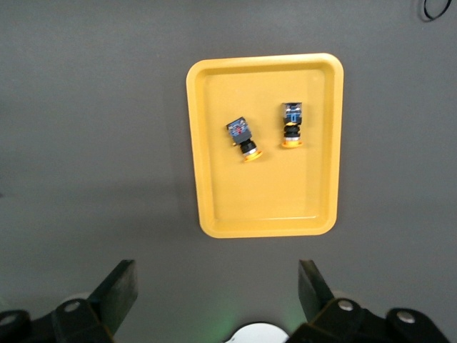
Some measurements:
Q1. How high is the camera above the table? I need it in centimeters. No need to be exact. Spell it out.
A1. fifty-two centimetres

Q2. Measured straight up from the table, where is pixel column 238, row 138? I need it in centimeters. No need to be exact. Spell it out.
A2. three centimetres

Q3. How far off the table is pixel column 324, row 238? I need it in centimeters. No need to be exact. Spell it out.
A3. zero centimetres

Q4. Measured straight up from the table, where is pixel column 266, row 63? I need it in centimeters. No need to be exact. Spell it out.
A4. three centimetres

